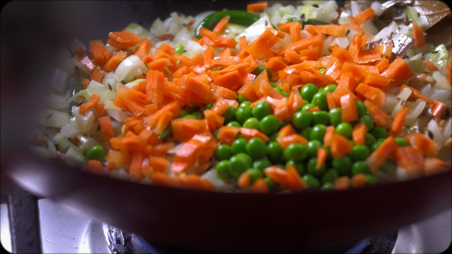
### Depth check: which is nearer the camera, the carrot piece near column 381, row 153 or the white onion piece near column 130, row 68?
Looks like the carrot piece.

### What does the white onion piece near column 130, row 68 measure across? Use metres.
Best guess: 0.011 m.

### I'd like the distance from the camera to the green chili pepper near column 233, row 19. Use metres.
0.299 m from the camera.

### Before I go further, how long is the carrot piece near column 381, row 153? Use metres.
Around 0.015 m long.

